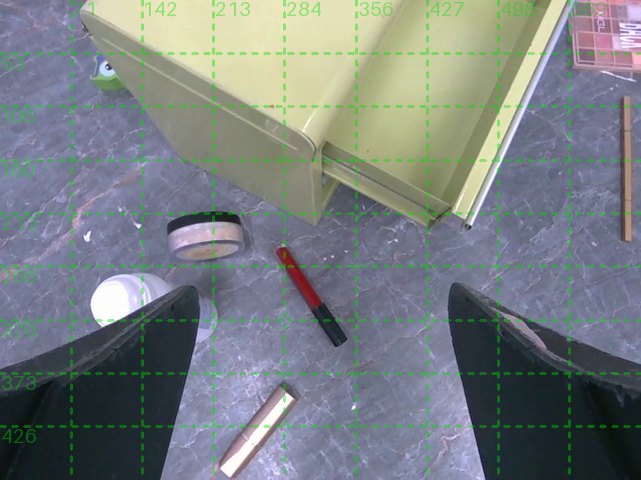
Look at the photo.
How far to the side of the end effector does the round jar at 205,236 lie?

left 93 mm

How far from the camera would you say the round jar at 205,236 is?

342 mm

